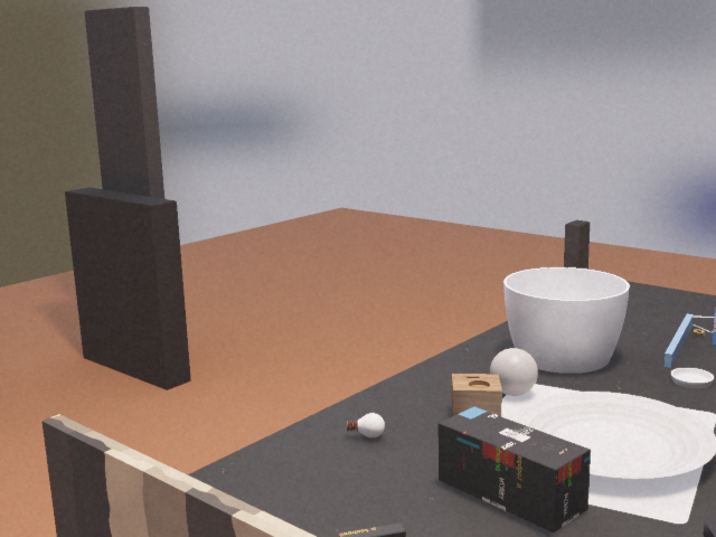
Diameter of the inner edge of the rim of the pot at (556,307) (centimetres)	18.2 centimetres
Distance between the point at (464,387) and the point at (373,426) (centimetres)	13.6 centimetres
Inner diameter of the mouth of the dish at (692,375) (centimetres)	5.3 centimetres
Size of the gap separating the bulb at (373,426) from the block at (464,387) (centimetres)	9.6 centimetres
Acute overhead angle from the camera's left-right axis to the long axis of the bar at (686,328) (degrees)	61 degrees
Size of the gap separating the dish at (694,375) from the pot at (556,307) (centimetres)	8.9 centimetres
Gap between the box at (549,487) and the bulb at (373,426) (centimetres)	12.0 centimetres
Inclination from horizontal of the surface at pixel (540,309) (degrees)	87 degrees
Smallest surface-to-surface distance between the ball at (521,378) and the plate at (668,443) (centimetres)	4.1 centimetres
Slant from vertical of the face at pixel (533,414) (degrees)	65 degrees
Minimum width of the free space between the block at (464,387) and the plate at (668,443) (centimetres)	2.2 centimetres
